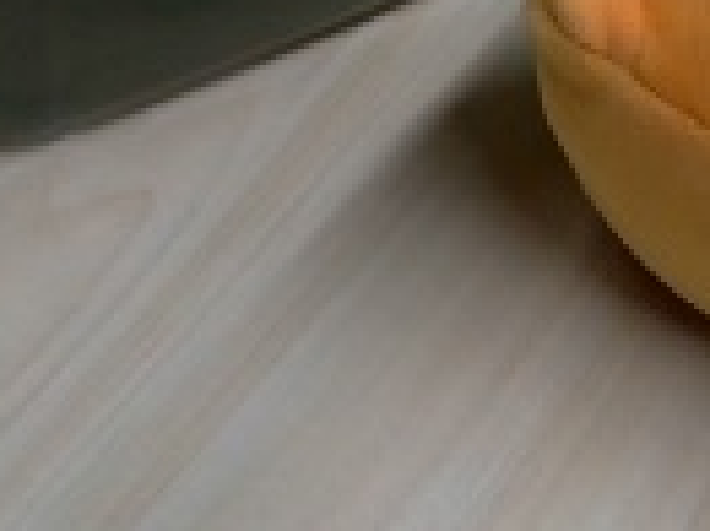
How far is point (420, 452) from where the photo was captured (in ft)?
0.753

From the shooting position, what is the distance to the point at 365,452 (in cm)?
22.7

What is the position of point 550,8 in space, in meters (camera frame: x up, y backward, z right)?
(0.045, -0.218, 0.034)

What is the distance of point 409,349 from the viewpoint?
24.6cm

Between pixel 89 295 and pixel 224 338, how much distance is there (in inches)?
1.16

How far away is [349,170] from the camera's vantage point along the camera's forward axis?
0.909ft

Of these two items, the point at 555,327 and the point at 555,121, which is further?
the point at 555,327

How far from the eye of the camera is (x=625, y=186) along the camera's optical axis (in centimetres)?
23.1

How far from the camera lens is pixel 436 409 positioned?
23.7 centimetres

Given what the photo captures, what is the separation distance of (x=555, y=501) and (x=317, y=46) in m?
0.134

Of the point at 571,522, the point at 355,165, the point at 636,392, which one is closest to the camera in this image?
the point at 571,522

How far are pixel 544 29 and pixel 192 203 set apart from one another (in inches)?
3.35

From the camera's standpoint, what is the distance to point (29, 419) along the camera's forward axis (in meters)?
0.216

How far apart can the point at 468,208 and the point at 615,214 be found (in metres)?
0.042

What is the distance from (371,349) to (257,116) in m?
0.071

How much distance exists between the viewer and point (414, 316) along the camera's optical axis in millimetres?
252

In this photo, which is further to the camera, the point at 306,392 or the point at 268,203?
the point at 268,203

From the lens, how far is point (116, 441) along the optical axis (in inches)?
8.54

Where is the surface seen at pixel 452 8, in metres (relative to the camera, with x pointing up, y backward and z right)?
(0.068, -0.324, 0.025)

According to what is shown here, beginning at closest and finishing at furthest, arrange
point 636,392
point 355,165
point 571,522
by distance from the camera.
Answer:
point 571,522, point 636,392, point 355,165

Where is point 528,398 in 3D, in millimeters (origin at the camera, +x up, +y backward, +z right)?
(-27, -244, 34)

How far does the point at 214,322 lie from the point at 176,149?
5.1cm
